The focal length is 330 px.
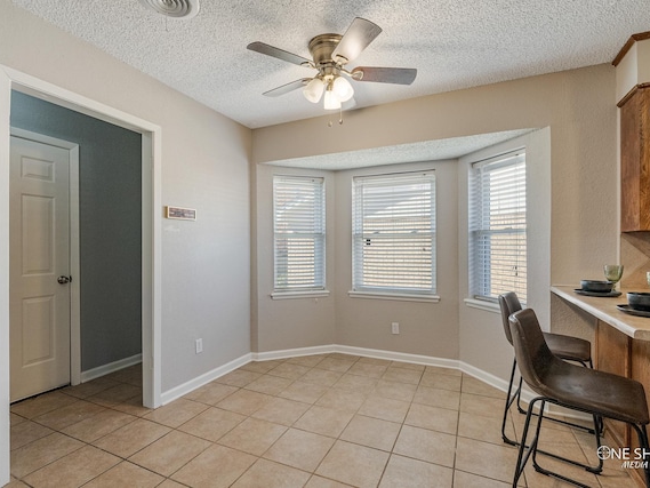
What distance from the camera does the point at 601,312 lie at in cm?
154

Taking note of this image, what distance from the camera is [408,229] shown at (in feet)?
11.7

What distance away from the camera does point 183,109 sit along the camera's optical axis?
2.82 m

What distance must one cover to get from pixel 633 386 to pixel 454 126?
2.10 m

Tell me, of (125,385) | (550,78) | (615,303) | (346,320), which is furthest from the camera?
(346,320)

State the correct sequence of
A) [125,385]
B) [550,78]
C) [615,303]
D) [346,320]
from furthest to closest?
[346,320] → [125,385] → [550,78] → [615,303]

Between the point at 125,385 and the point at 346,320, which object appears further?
the point at 346,320

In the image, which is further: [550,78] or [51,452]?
[550,78]

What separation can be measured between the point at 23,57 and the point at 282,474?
2.72 m

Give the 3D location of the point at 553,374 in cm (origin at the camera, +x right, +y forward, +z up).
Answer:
(108, 156, -62)

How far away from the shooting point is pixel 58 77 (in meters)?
1.98

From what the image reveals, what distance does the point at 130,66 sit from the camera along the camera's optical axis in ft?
7.82

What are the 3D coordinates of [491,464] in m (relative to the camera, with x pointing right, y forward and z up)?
(0.95, 1.88, -1.25)

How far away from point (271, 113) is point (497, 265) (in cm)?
259

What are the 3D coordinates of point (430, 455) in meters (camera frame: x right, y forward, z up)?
(0.63, 1.96, -1.26)

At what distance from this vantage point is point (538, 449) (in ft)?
6.61

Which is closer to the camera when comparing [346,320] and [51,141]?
[51,141]

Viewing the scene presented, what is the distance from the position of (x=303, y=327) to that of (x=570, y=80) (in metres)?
3.27

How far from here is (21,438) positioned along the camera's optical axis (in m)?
2.12

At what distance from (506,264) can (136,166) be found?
153 inches

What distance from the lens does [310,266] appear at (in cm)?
387

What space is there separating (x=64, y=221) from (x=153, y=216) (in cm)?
112

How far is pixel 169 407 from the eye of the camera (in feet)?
8.43
